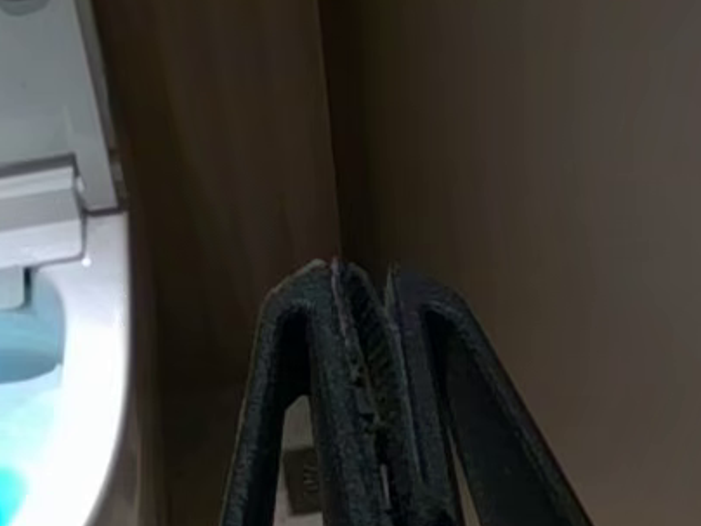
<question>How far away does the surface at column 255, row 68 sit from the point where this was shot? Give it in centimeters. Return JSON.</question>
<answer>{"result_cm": 112.2}</answer>
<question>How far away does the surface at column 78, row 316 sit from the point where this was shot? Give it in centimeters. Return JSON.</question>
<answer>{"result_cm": 77.5}</answer>
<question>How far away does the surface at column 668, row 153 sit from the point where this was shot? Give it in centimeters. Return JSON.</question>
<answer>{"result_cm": 34.3}</answer>
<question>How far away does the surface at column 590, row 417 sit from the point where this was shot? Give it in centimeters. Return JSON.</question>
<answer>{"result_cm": 46.9}</answer>
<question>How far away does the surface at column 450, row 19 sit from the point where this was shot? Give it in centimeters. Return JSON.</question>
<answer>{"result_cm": 64.0}</answer>
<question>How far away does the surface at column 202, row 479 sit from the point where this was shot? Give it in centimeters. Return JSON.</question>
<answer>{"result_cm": 119.4}</answer>
